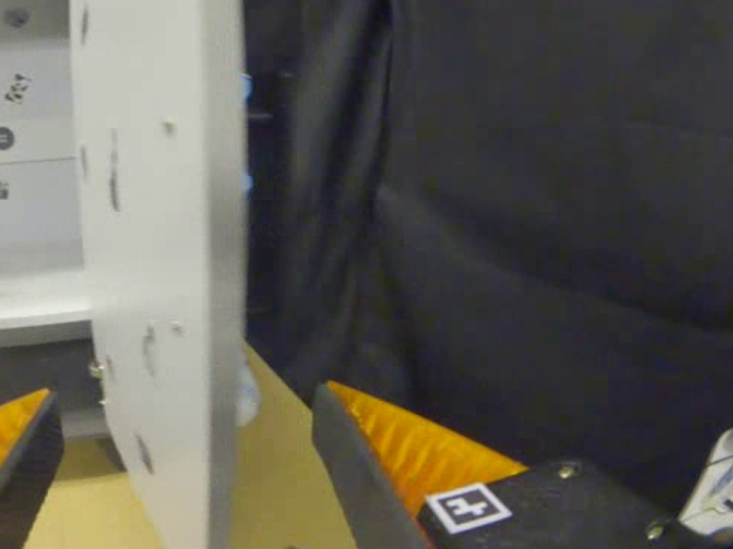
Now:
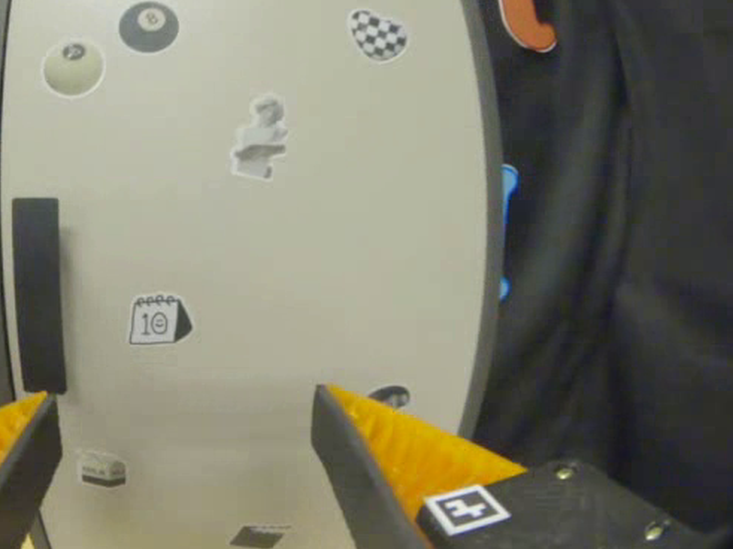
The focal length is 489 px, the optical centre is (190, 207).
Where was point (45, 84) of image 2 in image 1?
moved
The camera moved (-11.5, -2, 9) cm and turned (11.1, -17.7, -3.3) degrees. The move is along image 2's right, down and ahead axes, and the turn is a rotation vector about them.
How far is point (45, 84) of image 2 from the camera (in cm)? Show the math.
Same point in image 1: it moved, so can't triangulate
Depth by eye: about 27.2 cm
